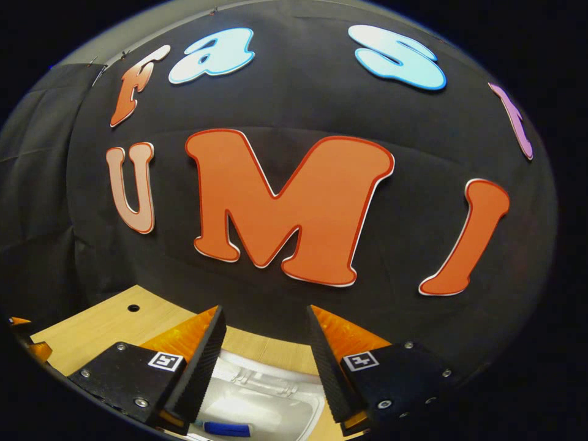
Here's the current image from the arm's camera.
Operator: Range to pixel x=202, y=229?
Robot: 35.3 centimetres.
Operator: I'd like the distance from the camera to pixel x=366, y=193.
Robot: 25.5 centimetres.
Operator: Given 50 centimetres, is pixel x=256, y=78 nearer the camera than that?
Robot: Yes.
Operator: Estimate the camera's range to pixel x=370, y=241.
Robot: 28.4 centimetres.
